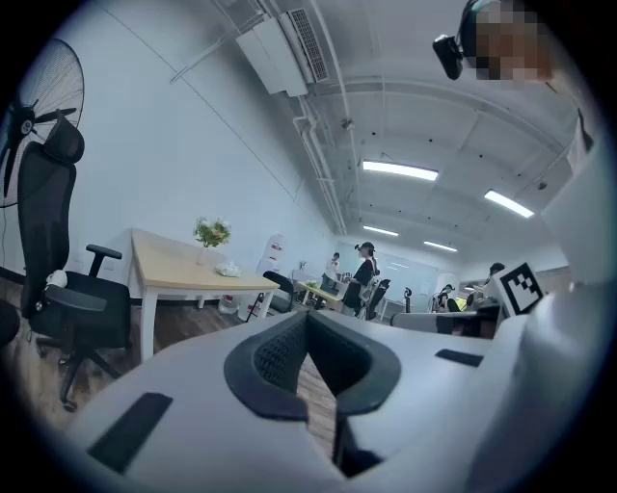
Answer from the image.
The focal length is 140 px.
**Question:** So how far away from us is the spot at <256, 255> in this picture? Round it. Say it as you would aloud.
**Answer:** two hundred thirty-one centimetres

**Question:** Can you tell if the spot at <281, 119> is more than 400 centimetres away from the camera? (Y/N)
**Answer:** N

**Question:** I'd like to know the distance between the spot at <281, 119> and the spot at <317, 264>. Round it. Say it as you would aloud.
**Answer:** four hundred six centimetres

**Question:** Check whether the spot at <299, 225> lies at a greater depth than the spot at <350, 337>. (Y/N)
**Answer:** Y

**Question:** Give me the depth of the spot at <341, 201>. Round it. Say it as you would aloud.
**Answer:** four hundred thirty-six centimetres

**Question:** What is the depth value of the spot at <317, 264>? Round it. Say it as you would aloud.
**Answer:** four hundred eighty-four centimetres

**Question:** camera to the spot at <377, 180> distance pls
Round it. Say it as you would aloud.
**Answer:** three hundred forty-seven centimetres

